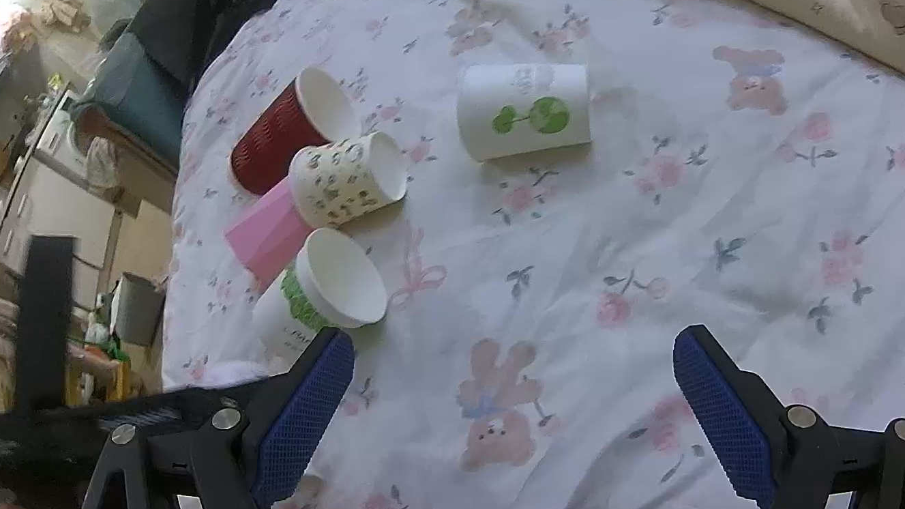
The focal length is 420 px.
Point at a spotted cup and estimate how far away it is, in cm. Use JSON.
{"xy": [350, 177], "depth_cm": 27.6}
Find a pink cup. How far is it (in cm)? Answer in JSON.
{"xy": [268, 232], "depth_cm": 28.6}
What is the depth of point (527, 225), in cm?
27.0
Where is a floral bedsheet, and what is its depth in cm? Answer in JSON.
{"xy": [734, 239], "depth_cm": 21.1}
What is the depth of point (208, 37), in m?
0.656
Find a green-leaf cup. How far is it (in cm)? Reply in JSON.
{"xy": [527, 112], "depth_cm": 25.3}
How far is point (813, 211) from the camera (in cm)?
19.4
